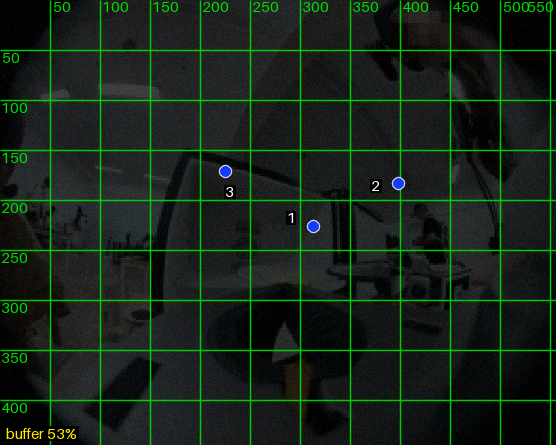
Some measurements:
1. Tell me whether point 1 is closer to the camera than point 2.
yep
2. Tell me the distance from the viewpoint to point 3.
25.0 centimeters
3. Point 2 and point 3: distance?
547.3 centimeters
